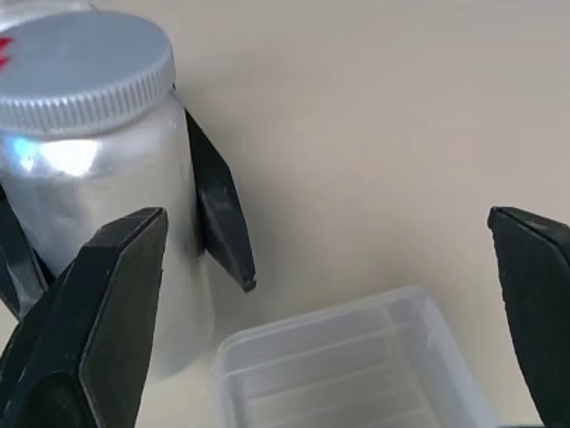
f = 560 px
camera to the spot at pixel x=511, y=2 distance pls
Give it in m.
0.508
camera to the spot at pixel x=324, y=304 distance pls
Give it in m.
0.292
camera to the spot at pixel x=296, y=176 distance pls
Give it in m.
0.365
camera to the spot at pixel x=441, y=325 distance pls
Give it in m.
0.263
